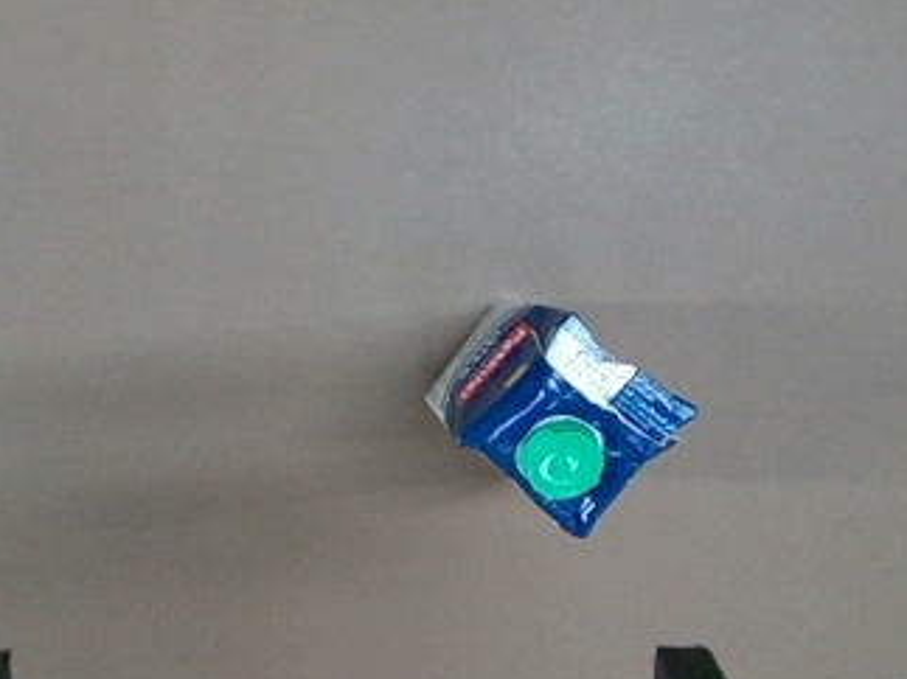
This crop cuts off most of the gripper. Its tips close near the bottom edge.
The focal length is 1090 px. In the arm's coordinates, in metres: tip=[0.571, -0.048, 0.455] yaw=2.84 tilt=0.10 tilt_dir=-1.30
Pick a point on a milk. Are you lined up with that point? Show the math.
Milk: pixel (565, 419)
Where the gripper would land: (422, 347)
Offset right in the picture ≈ 0.061 m
Offset up in the picture ≈ -0.007 m
Picture right, in the arm's axes = (cos(yaw), sin(yaw)) = (cos(2.84), sin(2.84)) = (-0.955, 0.297)
Picture up, in the arm's axes = (-sin(yaw), cos(yaw)) = (-0.297, -0.955)
Move = offset right * picture right + offset up * picture up = 0.061 * (-0.955, 0.297) + (-0.007) * (-0.297, -0.955) = (-0.056, 0.025) m
New position = tip + move = (0.571, -0.048) + (-0.056, 0.025) = (0.515, -0.023) m
Distance to move = sqrt((-0.056)^2 + 0.025^2) = 0.061 m
Lined up (within 0.02 m)? 0.061 >= 0.02, so no
